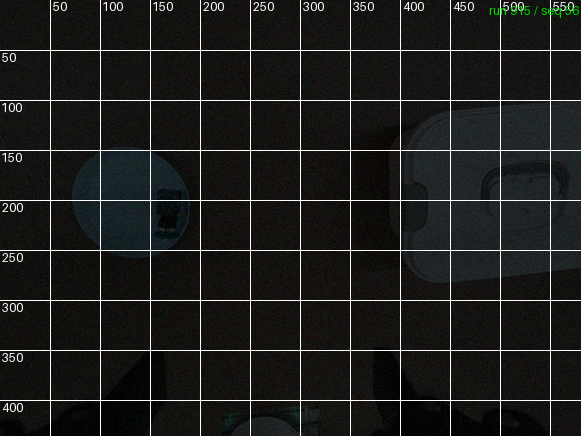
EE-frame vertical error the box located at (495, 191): 3.0 in up
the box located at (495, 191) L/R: right
